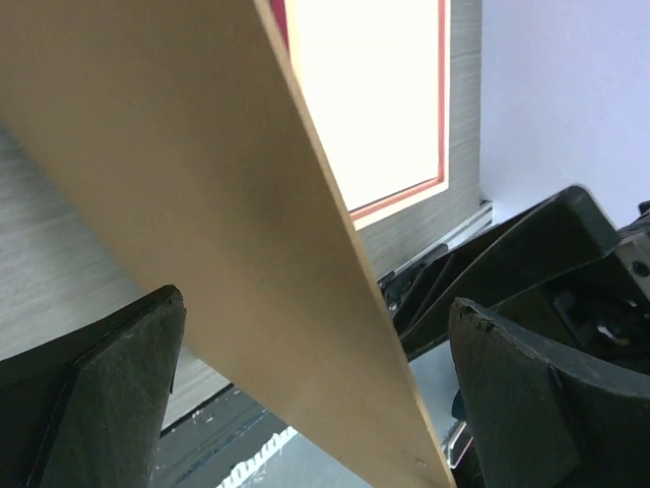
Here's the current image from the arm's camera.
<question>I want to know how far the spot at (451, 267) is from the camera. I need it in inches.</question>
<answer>7.9 in</answer>
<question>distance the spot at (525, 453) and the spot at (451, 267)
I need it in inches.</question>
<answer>4.5 in</answer>
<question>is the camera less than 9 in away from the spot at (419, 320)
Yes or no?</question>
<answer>yes</answer>
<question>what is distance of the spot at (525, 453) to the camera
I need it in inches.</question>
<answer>3.5 in</answer>
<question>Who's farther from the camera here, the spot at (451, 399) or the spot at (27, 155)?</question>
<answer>the spot at (451, 399)</answer>
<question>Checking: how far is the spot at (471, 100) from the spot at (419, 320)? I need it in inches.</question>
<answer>28.2 in</answer>
